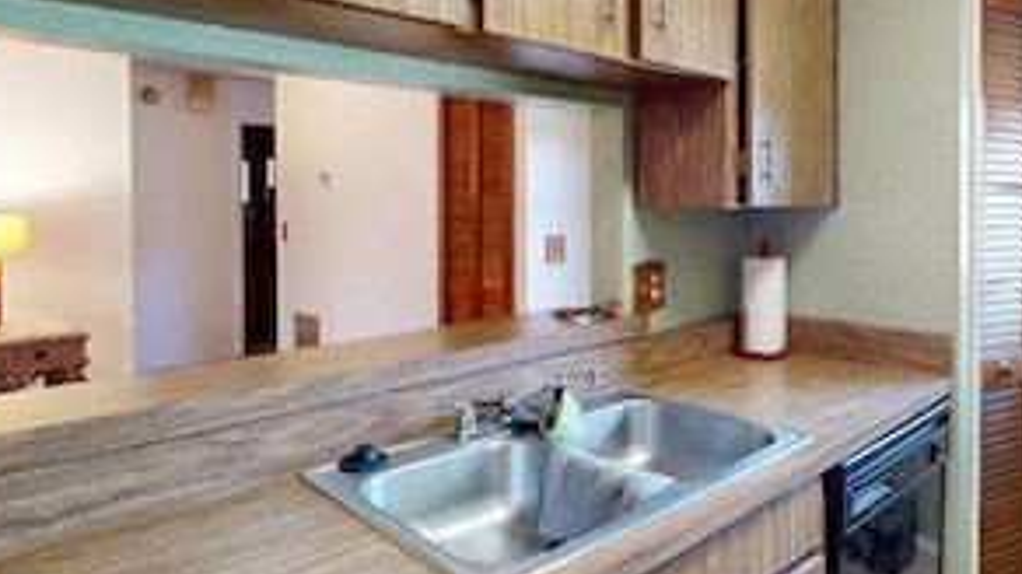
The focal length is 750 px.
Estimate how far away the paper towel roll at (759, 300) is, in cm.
223.2
